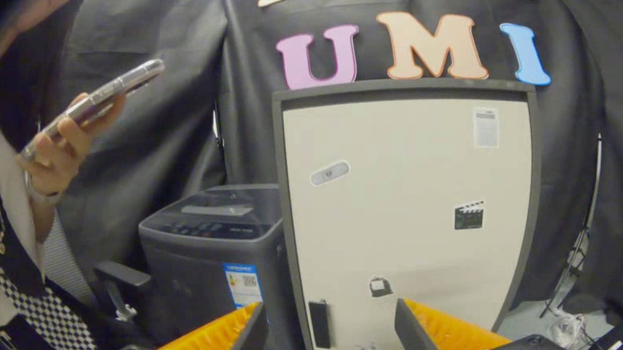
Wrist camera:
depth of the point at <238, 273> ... 362 mm
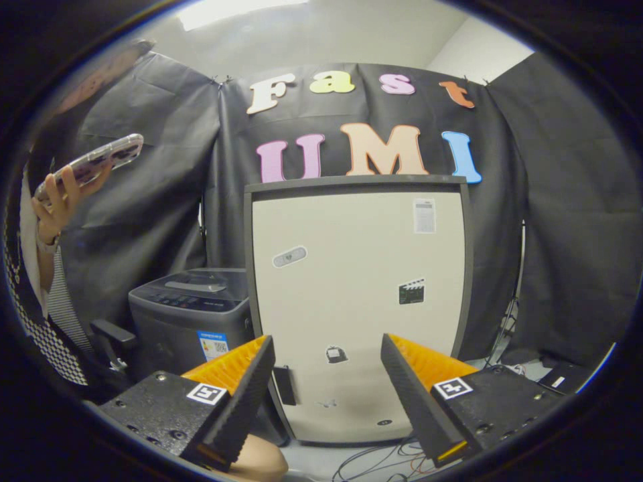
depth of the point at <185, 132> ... 697 mm
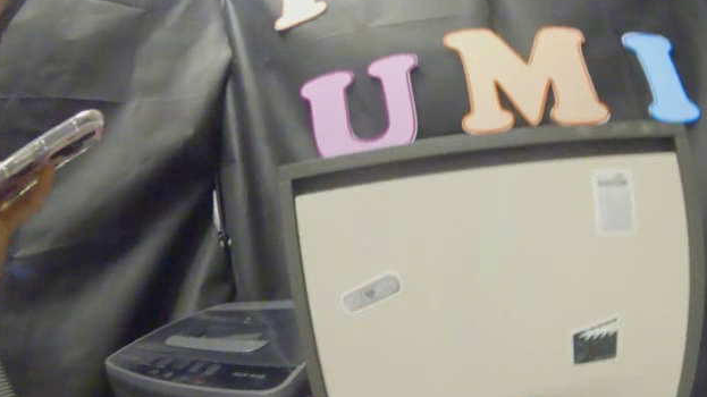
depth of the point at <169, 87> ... 829 mm
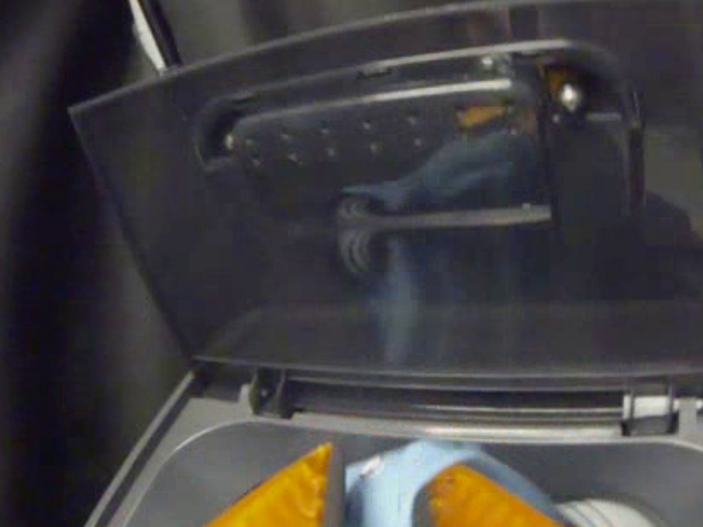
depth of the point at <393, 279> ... 267 mm
